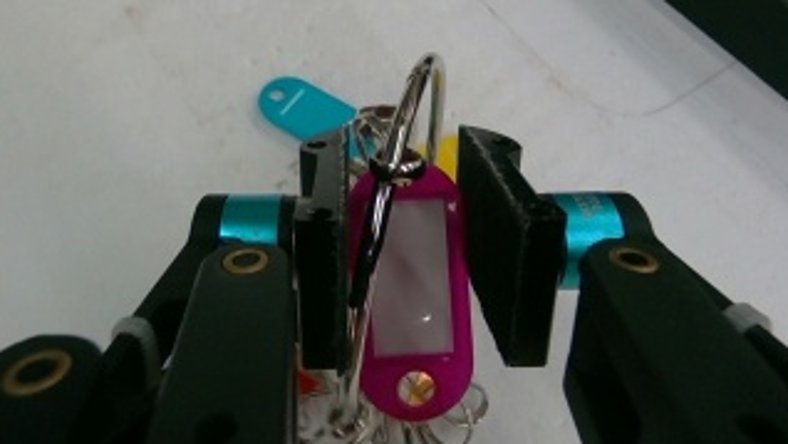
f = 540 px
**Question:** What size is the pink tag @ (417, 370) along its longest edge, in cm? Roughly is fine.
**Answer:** I make the pink tag @ (417, 370) about 4 centimetres.

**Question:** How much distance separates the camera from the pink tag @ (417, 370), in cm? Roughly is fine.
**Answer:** Its depth is about 10 centimetres.

